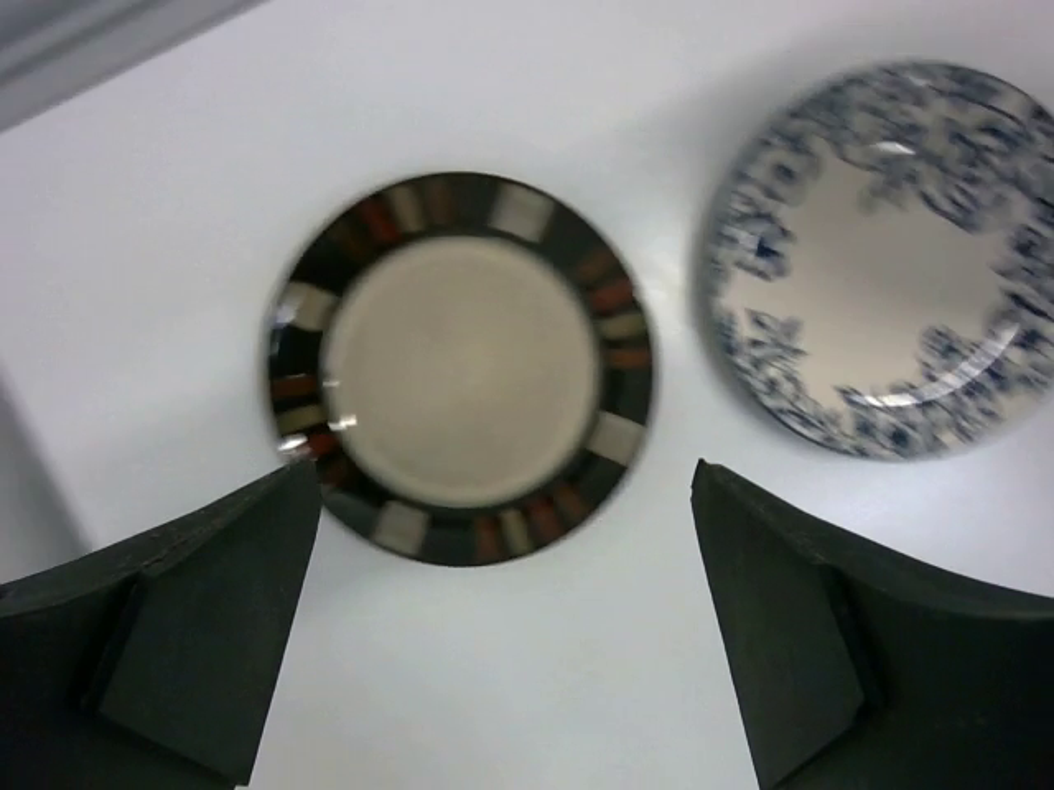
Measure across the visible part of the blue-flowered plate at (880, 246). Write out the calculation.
Real span ≈ 21.5 cm
Opposite edges: (880, 66), (880, 456)
Span in pixels = 456 - 66 = 390 px
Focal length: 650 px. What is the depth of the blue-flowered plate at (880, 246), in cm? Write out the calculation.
Depth = focal length · real span / span in pixels = 650 · 21.5 / 390 = 35.8 cm
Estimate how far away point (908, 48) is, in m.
0.358
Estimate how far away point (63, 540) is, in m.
0.403
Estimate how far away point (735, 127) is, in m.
0.364
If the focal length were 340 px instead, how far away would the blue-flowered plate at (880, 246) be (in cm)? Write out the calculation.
Depth = focal length · real span / span in pixels = 340 · 21.5 / 390 = 18.7 cm
